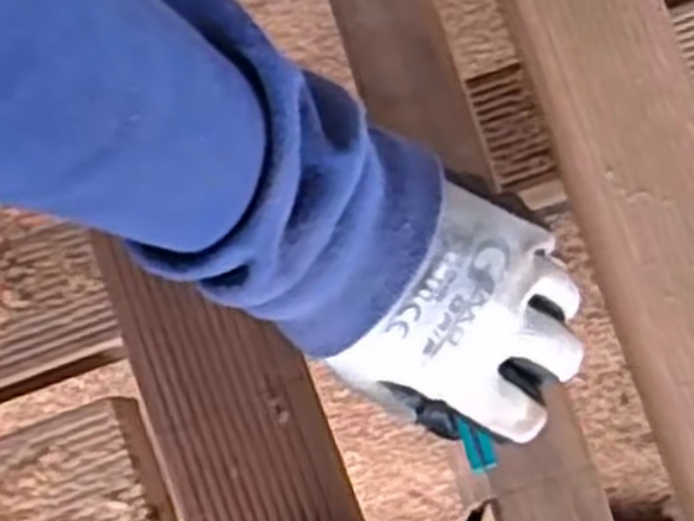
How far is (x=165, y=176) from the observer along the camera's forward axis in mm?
333

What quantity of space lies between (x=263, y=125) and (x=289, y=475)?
18.7 cm

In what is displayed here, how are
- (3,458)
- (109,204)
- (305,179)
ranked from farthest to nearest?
(3,458) → (305,179) → (109,204)

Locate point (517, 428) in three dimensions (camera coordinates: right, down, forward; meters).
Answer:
(0.064, 0.063, 0.412)

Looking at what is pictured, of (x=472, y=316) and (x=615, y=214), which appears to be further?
(x=615, y=214)

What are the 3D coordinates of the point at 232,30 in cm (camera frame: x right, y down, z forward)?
(-3.6, -7.3, 36.4)

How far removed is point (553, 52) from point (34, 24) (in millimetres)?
306

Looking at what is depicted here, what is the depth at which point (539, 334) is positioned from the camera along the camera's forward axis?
1.357 ft

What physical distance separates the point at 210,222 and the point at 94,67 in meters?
0.076

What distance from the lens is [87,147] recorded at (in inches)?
12.18

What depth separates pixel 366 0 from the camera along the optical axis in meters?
0.506

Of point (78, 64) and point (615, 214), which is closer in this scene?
point (78, 64)

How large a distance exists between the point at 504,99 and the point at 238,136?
0.819 ft

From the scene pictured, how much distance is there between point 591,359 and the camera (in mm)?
1466

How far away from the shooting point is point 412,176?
1.356ft

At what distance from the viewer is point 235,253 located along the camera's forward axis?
368 millimetres

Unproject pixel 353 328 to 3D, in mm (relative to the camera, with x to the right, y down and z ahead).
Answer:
(3, 25, 405)

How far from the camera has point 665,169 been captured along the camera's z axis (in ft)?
1.653

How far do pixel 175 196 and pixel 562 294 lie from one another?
16.6 cm

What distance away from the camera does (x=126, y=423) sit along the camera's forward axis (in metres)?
0.555

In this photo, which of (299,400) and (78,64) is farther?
(299,400)

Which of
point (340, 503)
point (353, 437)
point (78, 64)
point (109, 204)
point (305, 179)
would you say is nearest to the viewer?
point (78, 64)
